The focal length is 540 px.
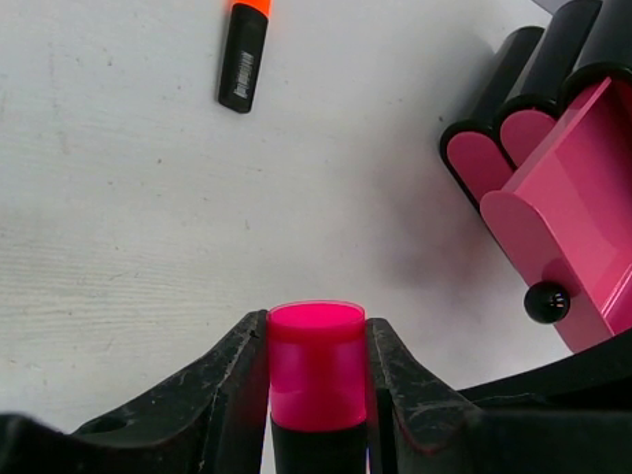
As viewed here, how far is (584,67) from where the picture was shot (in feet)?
1.27

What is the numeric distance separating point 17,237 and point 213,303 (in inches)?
4.49

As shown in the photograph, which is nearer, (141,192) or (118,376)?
(118,376)

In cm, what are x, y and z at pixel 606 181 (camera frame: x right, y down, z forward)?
(23.4, -4.5, 42.4)

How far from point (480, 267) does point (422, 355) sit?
0.12 metres

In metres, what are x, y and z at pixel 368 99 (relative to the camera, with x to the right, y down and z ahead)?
(0.045, -0.117, 0.464)

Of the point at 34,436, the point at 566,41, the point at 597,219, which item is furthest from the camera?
the point at 566,41

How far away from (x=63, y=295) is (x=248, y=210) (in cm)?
13.0

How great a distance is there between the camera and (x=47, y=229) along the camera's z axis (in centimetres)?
28.9

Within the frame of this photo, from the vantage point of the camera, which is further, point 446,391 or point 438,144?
point 438,144

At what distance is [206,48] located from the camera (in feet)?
1.23

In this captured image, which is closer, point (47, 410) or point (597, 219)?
point (47, 410)

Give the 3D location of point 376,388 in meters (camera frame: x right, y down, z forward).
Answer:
(0.011, 0.026, 0.092)

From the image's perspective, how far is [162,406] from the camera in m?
0.08

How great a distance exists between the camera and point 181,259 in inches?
13.05

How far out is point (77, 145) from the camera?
0.31m

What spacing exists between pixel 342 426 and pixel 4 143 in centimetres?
24.2

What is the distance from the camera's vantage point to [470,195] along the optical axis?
52.0 centimetres

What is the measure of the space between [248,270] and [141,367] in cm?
9.3

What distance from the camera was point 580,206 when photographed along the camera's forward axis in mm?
409

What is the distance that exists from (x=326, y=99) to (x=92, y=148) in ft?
0.63

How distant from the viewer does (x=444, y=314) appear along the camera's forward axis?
0.47 m

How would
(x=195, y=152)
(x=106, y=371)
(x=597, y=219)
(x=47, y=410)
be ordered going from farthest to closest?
1. (x=597, y=219)
2. (x=195, y=152)
3. (x=106, y=371)
4. (x=47, y=410)
